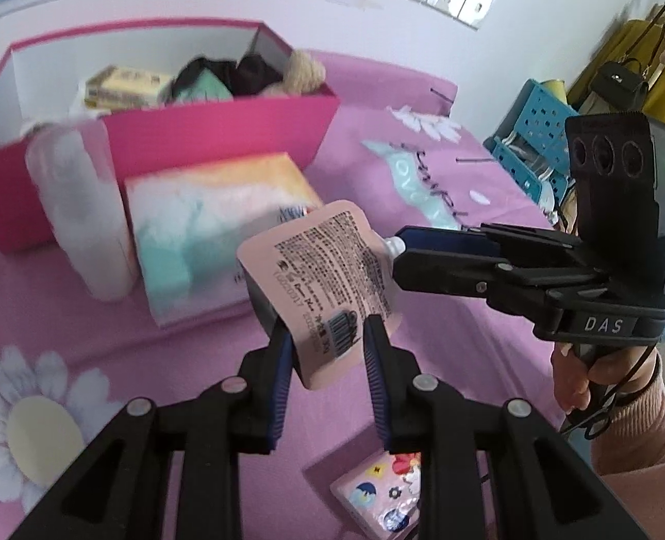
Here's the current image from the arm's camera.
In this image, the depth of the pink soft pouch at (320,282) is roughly 12.5 cm.
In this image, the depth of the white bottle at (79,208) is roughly 11.0 cm.
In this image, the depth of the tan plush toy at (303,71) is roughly 20.6 cm.
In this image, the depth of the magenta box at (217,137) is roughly 18.4 cm.
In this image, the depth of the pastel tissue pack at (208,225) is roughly 16.2 cm.
